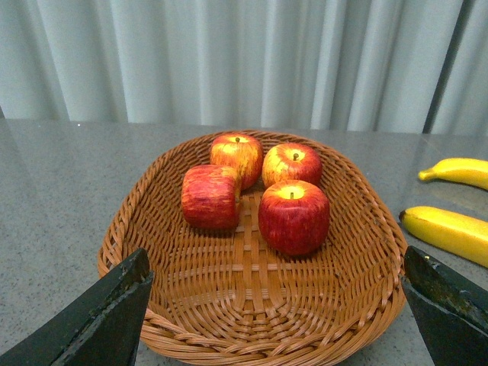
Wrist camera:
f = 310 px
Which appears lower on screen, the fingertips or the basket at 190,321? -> The basket at 190,321.
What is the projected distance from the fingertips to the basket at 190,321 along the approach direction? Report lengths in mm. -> Approximately 72 mm.
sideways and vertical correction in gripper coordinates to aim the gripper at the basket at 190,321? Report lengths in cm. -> Left: 5 cm; down: 14 cm.
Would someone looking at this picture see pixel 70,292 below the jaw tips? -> Yes.
